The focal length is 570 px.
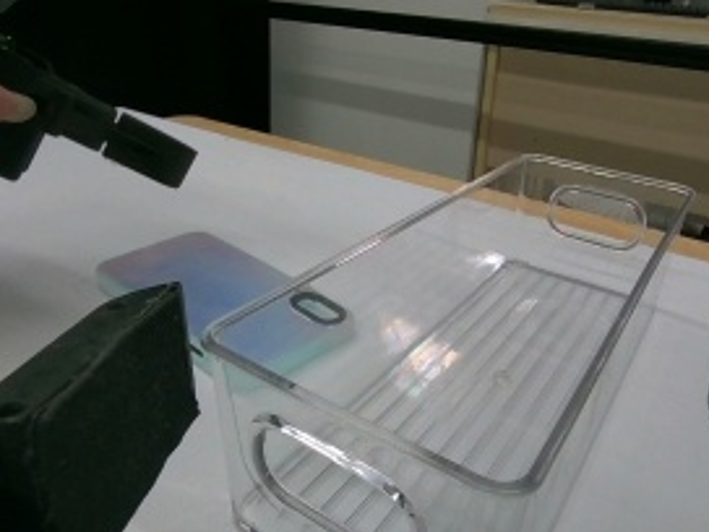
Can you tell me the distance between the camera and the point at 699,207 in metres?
1.291

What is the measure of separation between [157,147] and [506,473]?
22.6 cm

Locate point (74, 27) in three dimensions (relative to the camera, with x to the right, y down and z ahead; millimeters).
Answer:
(-667, -572, 1405)

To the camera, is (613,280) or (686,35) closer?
(613,280)

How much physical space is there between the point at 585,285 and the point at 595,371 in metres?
0.217

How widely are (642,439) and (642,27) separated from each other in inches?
49.57

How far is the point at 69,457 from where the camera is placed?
0.066 meters

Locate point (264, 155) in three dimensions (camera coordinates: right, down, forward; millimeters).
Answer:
(-89, -111, 576)

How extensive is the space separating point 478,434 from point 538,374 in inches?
2.18

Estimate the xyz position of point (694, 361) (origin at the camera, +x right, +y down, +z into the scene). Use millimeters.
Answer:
(175, 49, 277)

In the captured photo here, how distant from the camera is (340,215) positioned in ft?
1.450

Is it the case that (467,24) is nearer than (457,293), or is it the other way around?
(457,293)

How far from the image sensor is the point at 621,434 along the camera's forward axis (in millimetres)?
229

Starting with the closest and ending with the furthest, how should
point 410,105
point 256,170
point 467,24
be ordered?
point 256,170 < point 467,24 < point 410,105

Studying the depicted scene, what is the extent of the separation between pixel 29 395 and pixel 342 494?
0.503 ft

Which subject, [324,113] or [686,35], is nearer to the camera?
[686,35]

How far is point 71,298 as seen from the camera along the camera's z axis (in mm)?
319

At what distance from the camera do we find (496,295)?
33.2 centimetres

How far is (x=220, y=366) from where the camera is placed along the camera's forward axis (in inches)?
6.08

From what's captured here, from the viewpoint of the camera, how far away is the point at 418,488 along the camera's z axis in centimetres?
12.3

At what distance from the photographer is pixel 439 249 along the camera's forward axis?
280 mm

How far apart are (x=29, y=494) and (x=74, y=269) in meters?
0.315

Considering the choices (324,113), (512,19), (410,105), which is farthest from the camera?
(324,113)
